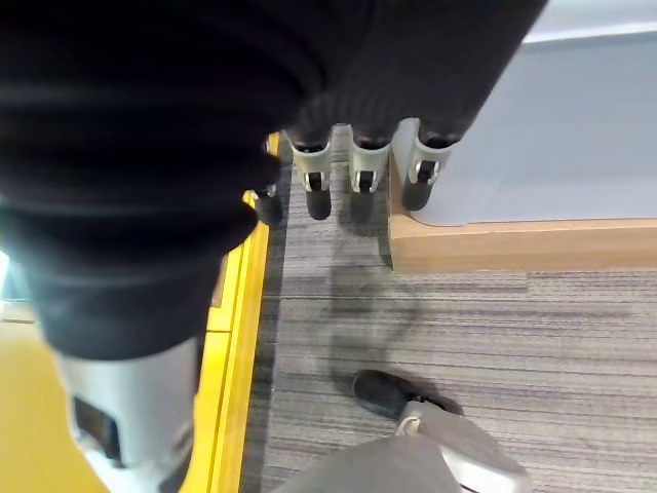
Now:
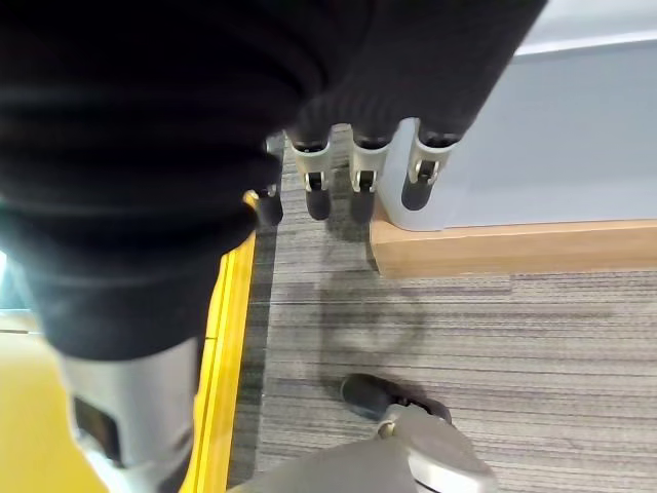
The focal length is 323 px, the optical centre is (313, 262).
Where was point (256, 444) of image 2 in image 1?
[265, 438]
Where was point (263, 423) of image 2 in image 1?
[272, 418]
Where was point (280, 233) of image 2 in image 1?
[290, 227]
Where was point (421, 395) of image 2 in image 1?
[434, 393]
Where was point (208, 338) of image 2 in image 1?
[223, 332]
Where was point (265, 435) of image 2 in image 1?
[275, 430]
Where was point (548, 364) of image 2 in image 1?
[564, 363]
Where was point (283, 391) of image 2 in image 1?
[293, 386]
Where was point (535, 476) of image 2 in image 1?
[548, 475]
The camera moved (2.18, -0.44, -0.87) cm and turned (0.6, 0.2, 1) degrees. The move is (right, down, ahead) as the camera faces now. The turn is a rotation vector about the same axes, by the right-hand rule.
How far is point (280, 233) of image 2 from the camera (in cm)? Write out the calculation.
Match in image 1: (290, 227)
Lens distortion: small
Without the rotation = (290, 227) rotated by (-0.6, -0.2, -1) degrees = (288, 231)
Shift in x = 288 - 280 = 8 px, too small to triangulate
Estimated depth ≈ 74.6 cm
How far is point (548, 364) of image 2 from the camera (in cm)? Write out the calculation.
Match in image 1: (564, 363)
Lens distortion: small
Without the rotation = (564, 363) rotated by (-0.6, -0.2, -1) degrees = (565, 362)
Shift in x = 565 - 548 = 17 px
Pixels from centre = 565 - 313 = 252 px
Depth = (focal length * move right - pixels from centre * move ahead) / shift = (323 * 2.18 - 252 * (-0.87)) / 17 = (704.14 - (-219.24)) / 17 = 923.38 / 17 = 54.3 cm
